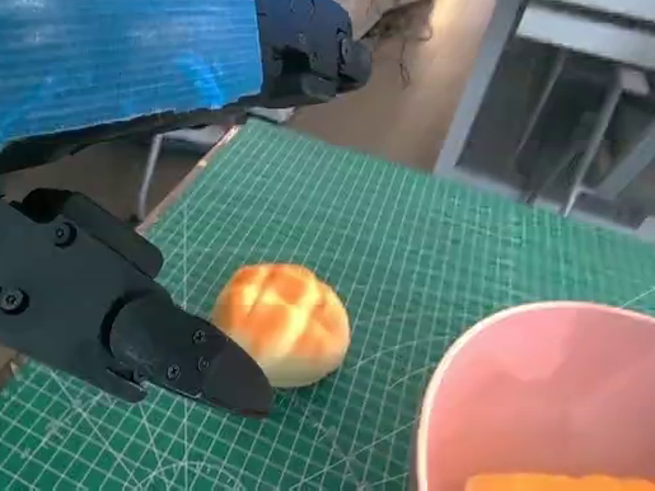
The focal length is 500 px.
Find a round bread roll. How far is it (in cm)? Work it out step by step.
Location: (276, 309)
Edge pixels: (240, 270), (332, 370)
Size in the image = √((332 − 240)² + (370 − 270)²) = 136 px
Real size ≈ 7.5 cm
Depth = focal length × real size ÷ size in the image = 500 × 7.5 ÷ 136 = 27.6 cm
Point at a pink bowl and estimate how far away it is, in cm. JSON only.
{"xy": [551, 388], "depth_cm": 24.4}
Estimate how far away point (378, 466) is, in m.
0.253
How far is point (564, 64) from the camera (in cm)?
128.2
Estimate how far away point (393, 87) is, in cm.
213.1
